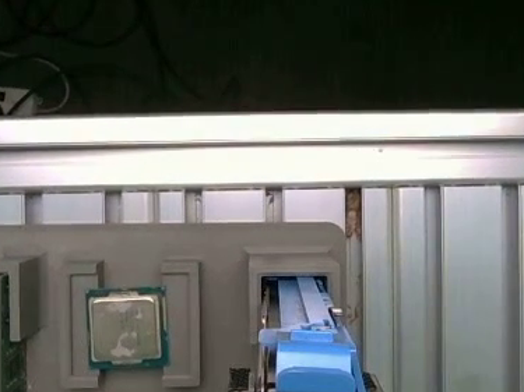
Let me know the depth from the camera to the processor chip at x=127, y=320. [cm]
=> About 25.5 centimeters.
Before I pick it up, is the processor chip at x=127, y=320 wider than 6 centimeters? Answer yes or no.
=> No.
